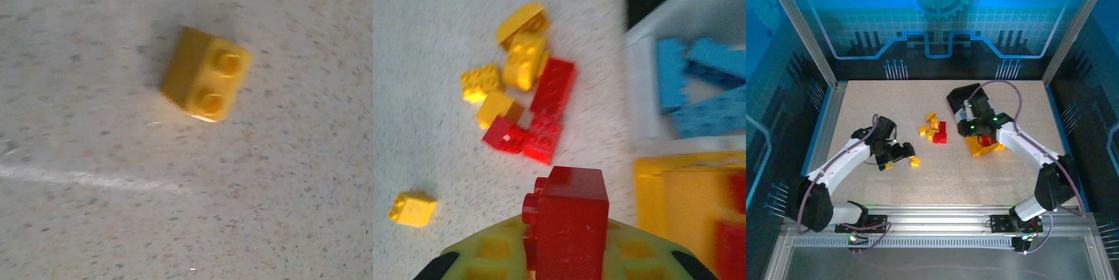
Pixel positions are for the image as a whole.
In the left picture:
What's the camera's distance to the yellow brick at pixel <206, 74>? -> Approx. 6.0 in
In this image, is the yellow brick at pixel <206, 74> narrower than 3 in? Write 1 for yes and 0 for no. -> 1
